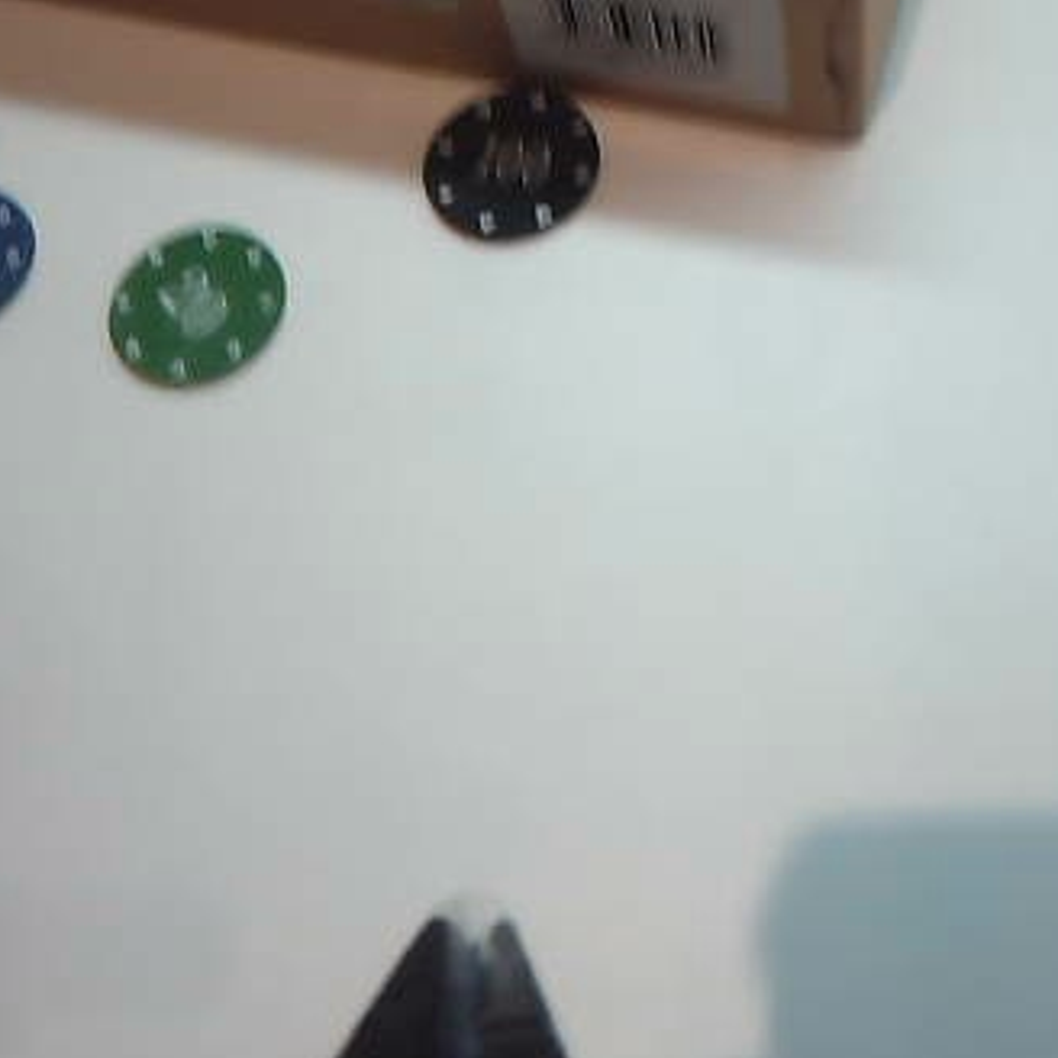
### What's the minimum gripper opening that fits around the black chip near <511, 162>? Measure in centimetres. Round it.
4 centimetres.

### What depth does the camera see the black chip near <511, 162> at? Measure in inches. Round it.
13 inches.

